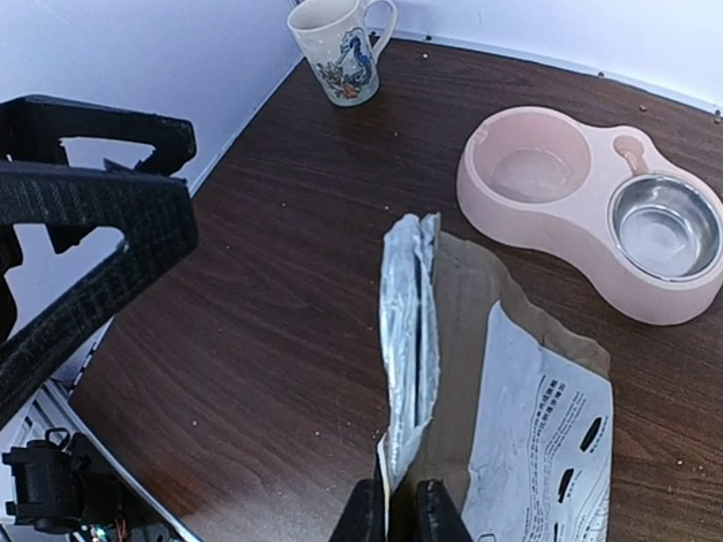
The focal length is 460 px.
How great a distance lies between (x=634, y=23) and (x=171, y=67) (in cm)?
61.5

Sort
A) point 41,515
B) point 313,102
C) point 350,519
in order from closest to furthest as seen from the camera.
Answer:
point 350,519, point 41,515, point 313,102

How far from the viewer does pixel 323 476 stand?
15.51 inches

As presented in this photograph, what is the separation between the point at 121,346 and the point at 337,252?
0.307m

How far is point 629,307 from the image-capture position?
1.208 feet

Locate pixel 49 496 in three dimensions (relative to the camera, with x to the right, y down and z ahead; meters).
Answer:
(-0.289, 0.208, 0.317)

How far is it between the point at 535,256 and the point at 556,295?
0.153 feet

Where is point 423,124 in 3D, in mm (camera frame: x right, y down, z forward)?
(76, -184, 549)

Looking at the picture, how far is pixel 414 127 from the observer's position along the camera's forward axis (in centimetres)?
55.0

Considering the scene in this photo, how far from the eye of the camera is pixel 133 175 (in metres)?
0.081

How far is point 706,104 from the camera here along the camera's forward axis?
1.498 ft

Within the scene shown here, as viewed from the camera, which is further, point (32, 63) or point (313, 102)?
point (313, 102)

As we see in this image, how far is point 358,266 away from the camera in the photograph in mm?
483

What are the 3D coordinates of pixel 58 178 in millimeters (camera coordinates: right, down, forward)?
(-57, -17, 71)

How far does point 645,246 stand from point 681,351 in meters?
0.109

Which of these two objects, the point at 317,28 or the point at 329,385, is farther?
the point at 317,28

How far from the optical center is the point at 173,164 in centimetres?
17.0

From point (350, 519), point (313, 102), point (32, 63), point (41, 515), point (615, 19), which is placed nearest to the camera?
point (350, 519)

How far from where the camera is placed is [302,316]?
18.69 inches

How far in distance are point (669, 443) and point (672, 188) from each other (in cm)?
24.4

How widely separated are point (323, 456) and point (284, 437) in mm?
45

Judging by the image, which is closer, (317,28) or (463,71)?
(317,28)

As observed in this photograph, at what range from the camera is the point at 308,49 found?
1.667 ft
